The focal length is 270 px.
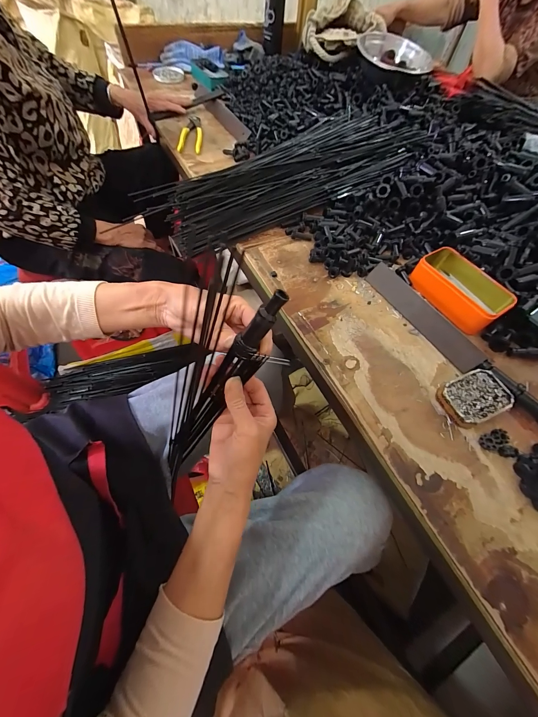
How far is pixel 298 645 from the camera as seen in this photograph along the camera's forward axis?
50.3cm

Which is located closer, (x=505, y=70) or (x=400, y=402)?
(x=400, y=402)

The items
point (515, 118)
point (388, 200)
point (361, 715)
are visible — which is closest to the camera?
point (361, 715)

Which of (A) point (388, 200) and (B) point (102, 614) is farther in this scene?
(A) point (388, 200)

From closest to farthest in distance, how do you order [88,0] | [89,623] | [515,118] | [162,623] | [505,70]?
[162,623] < [89,623] < [515,118] < [505,70] < [88,0]

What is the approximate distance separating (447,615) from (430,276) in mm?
830

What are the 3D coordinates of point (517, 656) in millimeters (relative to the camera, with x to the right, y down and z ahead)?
(230, 275, 254)

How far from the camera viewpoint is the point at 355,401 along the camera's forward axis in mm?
369

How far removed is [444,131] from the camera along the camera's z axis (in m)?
0.648

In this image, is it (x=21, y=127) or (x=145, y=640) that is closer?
(x=145, y=640)

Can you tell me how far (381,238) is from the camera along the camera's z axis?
0.517 m

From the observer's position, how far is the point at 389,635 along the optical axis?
68.8cm

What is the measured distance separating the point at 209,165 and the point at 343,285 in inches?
17.48

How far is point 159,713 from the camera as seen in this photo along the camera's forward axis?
0.760ft

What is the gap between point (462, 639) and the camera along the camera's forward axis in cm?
63.3

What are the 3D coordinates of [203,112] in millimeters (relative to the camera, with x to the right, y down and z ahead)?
(-176, -666, 743)

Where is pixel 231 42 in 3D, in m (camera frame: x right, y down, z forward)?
(-0.120, -1.018, 0.884)

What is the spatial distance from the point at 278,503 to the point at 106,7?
226.3 centimetres

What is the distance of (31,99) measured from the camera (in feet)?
1.770

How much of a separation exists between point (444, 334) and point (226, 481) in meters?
0.379

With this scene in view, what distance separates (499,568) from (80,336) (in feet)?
1.769

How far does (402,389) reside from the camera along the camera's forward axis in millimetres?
385

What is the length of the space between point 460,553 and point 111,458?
18.05 inches
